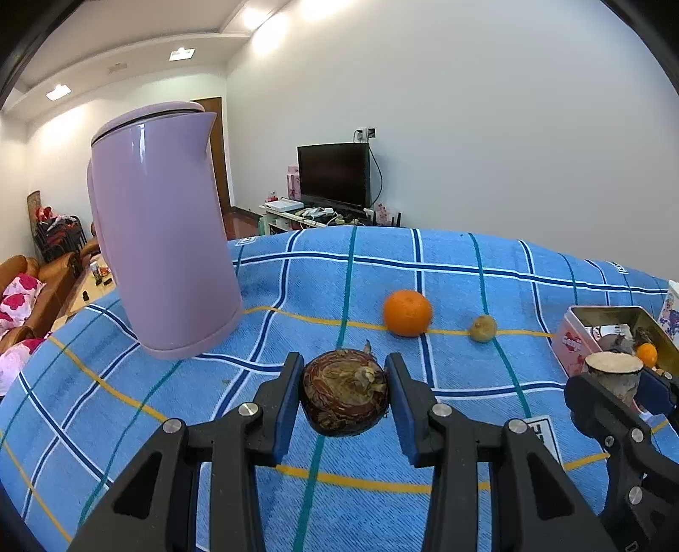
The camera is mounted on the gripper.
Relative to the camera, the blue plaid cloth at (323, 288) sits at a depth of 29cm.
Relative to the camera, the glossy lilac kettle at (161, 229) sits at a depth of 17cm.
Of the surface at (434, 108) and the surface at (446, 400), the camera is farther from the surface at (434, 108).
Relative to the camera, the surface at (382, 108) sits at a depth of 139cm.
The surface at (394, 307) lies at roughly 24cm from the camera.
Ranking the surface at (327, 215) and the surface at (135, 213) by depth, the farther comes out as the surface at (327, 215).
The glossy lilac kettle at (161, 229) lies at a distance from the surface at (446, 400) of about 26cm.
